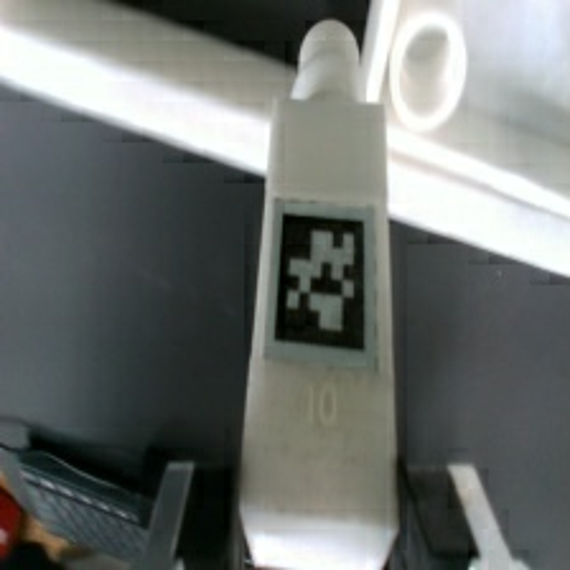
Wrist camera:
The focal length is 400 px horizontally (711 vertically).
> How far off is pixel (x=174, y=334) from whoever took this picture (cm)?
34.3 cm
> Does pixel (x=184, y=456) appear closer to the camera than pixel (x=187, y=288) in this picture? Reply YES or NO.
NO
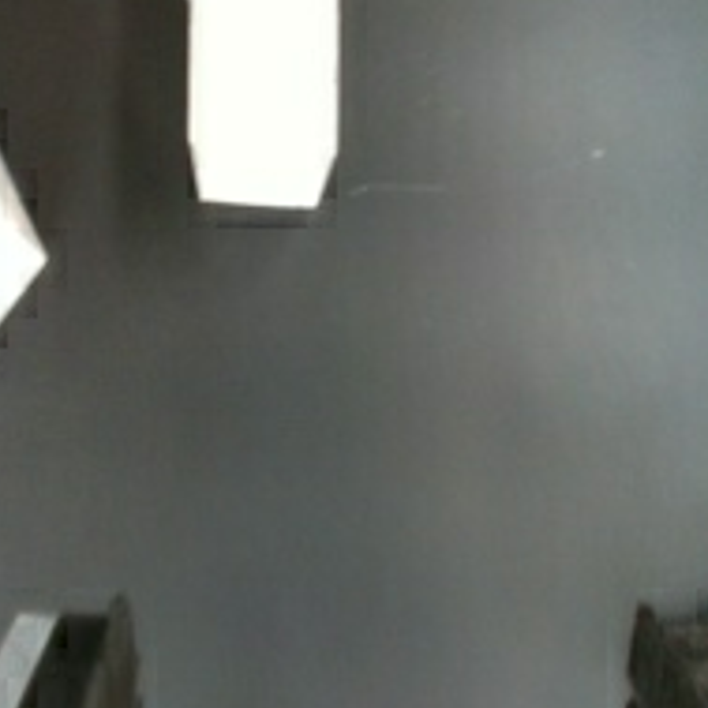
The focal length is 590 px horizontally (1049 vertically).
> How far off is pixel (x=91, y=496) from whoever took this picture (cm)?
14.2 cm
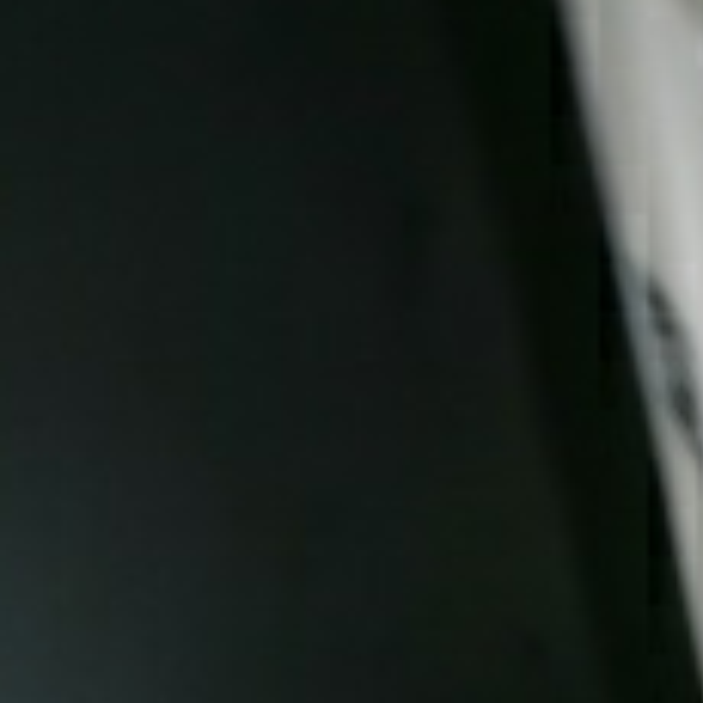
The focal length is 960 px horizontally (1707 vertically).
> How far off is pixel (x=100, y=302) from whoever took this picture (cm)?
18.6 cm
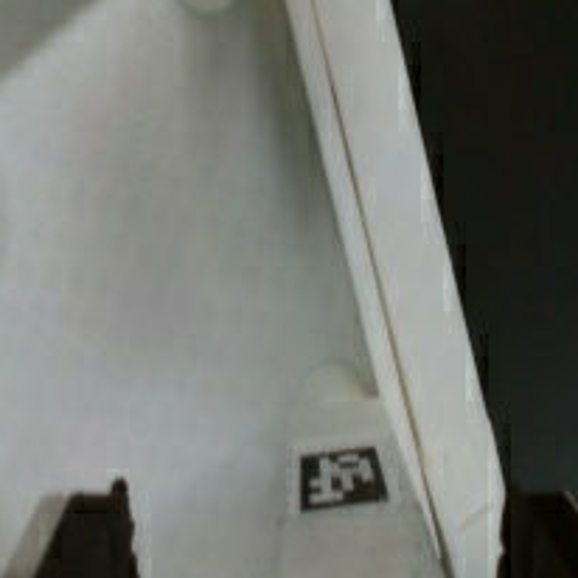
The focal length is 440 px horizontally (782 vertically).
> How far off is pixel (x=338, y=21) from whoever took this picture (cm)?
12.9 cm
